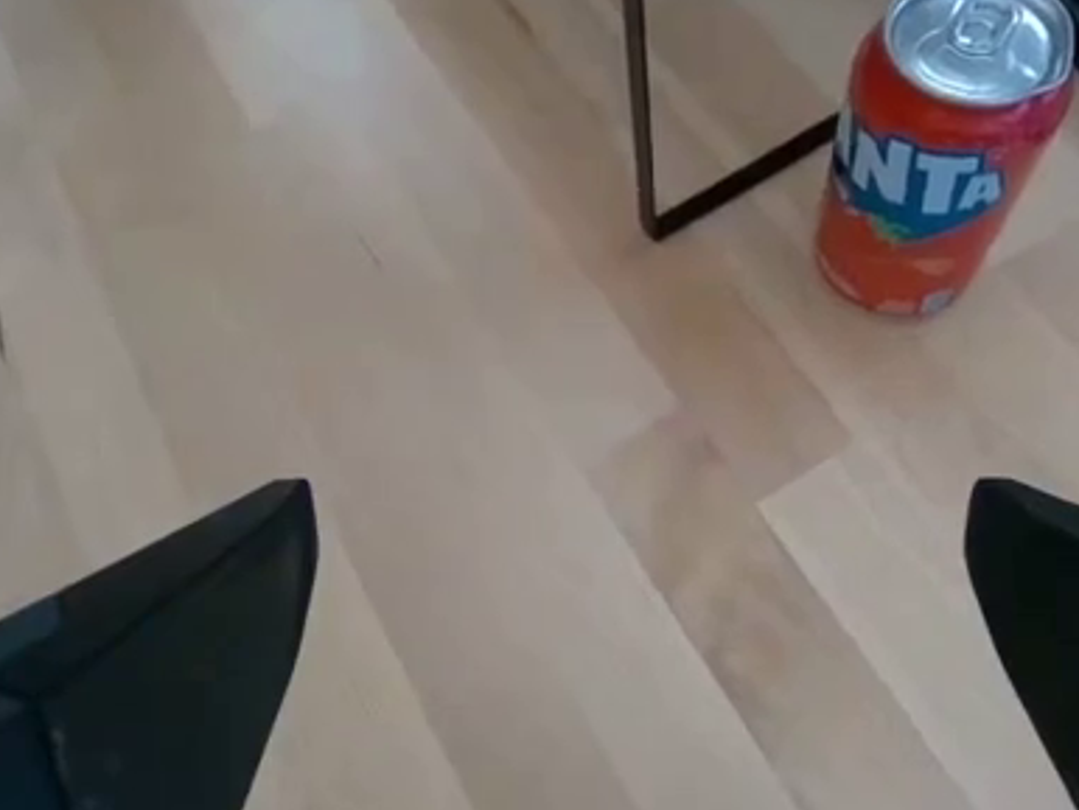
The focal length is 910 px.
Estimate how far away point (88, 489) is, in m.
0.375
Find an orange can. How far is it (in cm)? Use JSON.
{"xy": [934, 144], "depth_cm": 27.4}
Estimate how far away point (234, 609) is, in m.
0.083
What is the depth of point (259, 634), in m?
0.089
